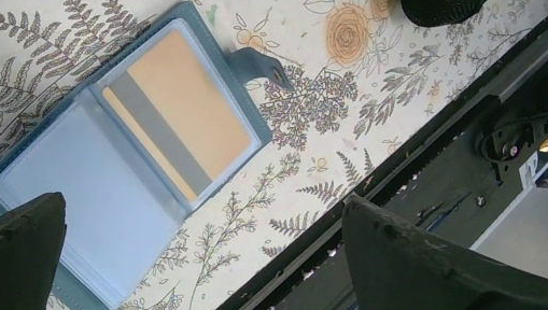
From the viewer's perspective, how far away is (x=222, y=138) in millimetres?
273

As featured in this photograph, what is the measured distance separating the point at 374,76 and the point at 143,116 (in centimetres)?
18.6

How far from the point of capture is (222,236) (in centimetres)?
30.1

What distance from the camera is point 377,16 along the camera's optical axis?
34.2 centimetres

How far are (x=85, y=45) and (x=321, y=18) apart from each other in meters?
0.157

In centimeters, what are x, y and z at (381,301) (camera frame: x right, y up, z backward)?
(2.6, -3.6, -11.9)

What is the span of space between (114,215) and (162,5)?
0.377ft

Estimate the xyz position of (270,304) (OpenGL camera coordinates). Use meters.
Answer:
(-0.004, -0.109, -0.343)

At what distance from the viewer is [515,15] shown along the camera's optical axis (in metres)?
0.445

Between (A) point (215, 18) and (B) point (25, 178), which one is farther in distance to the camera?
(A) point (215, 18)

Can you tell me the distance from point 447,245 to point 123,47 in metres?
0.189

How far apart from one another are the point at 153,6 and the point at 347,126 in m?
0.169

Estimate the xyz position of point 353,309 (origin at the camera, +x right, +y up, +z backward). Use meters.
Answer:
(0.063, -0.126, -0.392)

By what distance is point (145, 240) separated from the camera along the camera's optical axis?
245 millimetres

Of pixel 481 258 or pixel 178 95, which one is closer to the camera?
pixel 481 258

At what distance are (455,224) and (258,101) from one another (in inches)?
10.01

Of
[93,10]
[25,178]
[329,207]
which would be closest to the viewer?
[25,178]

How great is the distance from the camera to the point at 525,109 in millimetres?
469

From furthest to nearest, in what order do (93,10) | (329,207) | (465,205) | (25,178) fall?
(465,205) > (329,207) > (93,10) > (25,178)

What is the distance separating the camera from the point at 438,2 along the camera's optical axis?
322 millimetres

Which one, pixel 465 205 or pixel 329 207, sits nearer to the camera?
pixel 329 207

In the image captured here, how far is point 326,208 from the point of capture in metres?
0.354

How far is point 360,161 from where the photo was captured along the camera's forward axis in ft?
1.195
